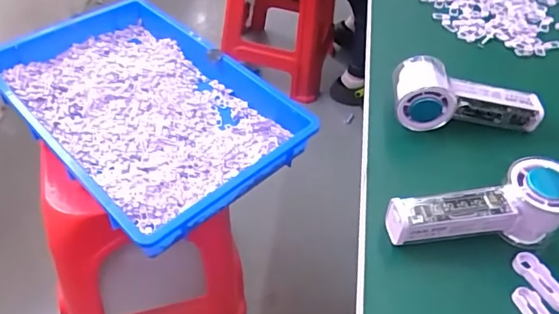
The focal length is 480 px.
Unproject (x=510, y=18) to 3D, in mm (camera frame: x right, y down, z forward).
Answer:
(310, -188, 674)

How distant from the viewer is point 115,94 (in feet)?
2.77

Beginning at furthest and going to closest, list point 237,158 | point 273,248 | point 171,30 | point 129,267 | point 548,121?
1. point 273,248
2. point 171,30
3. point 129,267
4. point 237,158
5. point 548,121

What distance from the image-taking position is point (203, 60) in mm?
908

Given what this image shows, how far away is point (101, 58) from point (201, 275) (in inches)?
18.52

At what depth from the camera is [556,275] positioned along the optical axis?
41.1 centimetres

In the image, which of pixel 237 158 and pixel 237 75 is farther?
pixel 237 75

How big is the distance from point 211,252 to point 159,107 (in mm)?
293

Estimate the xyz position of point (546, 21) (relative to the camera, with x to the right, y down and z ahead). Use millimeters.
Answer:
(359, -185, 679)

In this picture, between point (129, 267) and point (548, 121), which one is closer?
point (548, 121)

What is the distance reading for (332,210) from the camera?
139.8 centimetres

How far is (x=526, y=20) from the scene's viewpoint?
2.210ft

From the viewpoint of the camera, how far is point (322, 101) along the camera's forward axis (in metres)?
1.60

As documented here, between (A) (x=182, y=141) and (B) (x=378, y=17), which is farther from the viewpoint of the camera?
(A) (x=182, y=141)

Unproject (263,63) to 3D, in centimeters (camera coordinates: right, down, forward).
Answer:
(-5.5, -29.0, 147.1)

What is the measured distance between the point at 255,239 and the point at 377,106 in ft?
3.24

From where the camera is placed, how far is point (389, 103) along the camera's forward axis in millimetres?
556

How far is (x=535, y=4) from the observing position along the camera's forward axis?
0.70 m

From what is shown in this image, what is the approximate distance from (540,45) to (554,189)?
309 mm

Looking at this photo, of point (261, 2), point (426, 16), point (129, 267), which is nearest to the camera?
point (426, 16)

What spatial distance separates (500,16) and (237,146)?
1.397 ft

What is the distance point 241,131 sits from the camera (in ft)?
2.73

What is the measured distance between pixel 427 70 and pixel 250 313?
0.78 meters
